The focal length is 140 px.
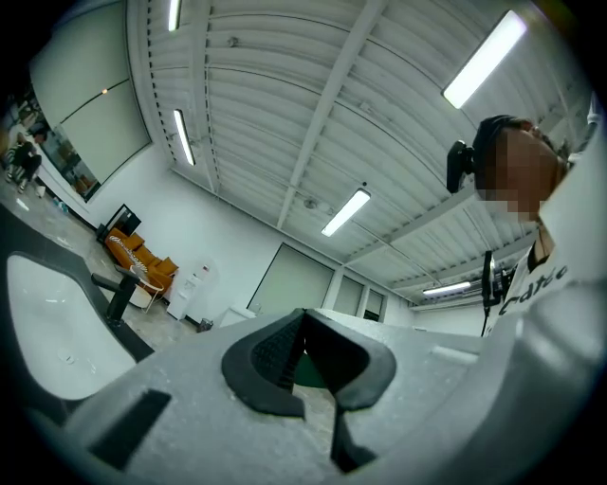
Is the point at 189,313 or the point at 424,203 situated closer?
the point at 424,203

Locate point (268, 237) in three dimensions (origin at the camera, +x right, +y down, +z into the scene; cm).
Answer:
(-86.3, -4.5, 344.5)

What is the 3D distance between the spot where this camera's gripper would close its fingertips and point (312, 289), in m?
3.452

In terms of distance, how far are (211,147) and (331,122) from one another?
2275 millimetres

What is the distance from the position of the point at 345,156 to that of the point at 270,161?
1.183 m

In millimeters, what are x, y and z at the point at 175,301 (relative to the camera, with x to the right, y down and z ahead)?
(-2280, 1119, 1924)

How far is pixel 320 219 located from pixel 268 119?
1905 mm

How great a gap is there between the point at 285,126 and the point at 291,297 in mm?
3194

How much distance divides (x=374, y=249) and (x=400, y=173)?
5.188ft

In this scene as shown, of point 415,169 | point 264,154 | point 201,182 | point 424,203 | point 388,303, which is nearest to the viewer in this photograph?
point 415,169

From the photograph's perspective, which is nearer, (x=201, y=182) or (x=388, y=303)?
(x=201, y=182)

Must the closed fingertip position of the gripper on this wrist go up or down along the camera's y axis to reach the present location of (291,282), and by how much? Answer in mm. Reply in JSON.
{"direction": "down", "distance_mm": 965}

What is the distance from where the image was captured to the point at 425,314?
359.4cm

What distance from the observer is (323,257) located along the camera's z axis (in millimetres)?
3747

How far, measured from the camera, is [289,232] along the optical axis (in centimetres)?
339.5

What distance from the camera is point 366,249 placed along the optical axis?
9.537 ft

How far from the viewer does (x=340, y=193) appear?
2.129 m

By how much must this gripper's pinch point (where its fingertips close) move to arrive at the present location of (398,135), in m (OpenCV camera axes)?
(0.993, -1.149, 1.047)

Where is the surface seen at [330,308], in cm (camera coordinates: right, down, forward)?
(63.1, 166.4, 320.4)

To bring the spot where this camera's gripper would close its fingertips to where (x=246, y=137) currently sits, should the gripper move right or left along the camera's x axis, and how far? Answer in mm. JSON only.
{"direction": "left", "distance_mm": 910}

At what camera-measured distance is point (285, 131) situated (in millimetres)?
1609

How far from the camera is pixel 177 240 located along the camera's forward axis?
102.74 inches

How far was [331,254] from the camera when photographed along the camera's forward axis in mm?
3504

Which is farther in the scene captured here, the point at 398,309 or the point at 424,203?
the point at 398,309

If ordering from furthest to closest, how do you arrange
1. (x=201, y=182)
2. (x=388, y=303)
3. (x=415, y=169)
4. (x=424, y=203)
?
(x=388, y=303) → (x=201, y=182) → (x=424, y=203) → (x=415, y=169)

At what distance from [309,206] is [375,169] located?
1022mm

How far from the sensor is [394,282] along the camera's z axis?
145.16 inches
